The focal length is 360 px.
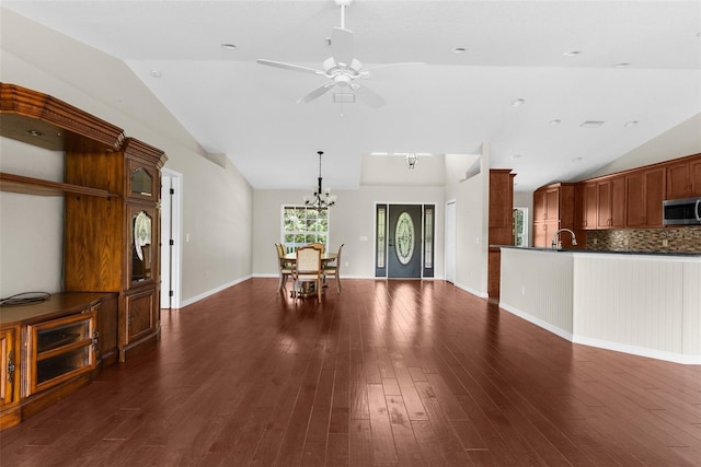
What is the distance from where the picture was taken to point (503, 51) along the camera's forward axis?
3453 millimetres

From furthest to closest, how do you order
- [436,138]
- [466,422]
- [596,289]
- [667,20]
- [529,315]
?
[436,138], [529,315], [596,289], [667,20], [466,422]

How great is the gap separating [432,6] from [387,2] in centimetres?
33

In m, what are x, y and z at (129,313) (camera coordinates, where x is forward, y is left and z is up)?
(3.31, 2.01, -0.73)

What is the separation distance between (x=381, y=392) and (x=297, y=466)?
3.22 feet

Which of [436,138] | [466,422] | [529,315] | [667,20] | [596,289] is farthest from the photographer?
[436,138]

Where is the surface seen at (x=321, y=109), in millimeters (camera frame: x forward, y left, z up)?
(5680, 454, 1937)

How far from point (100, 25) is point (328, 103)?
2980mm

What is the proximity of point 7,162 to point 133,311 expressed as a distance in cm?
152

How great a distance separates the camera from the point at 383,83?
4.90 meters

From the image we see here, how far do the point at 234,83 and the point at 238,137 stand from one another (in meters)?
1.85

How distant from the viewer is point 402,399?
8.32ft

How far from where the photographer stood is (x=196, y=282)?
6.14 m

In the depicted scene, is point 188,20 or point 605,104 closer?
point 188,20

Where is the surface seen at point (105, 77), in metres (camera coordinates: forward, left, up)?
(3.87, 2.61, 1.67)

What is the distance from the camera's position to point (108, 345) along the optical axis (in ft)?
10.2

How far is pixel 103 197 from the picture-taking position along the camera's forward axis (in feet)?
10.3

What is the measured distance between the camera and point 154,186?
3715 mm

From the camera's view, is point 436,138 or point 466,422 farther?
point 436,138

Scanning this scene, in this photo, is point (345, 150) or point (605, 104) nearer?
point (605, 104)

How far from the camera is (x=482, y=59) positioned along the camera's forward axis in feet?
12.1

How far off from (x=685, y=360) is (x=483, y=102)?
12.6 ft

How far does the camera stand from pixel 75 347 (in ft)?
8.62
